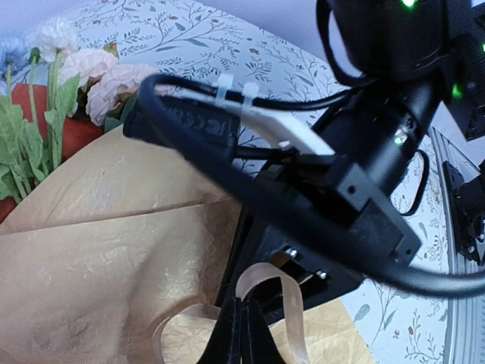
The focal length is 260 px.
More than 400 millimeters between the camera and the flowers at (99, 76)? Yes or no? no
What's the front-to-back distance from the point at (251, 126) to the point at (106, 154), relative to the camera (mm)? 40
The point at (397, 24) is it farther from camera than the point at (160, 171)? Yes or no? no
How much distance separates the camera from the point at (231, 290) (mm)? 125
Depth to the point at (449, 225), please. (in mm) 312
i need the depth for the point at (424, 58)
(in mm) 89
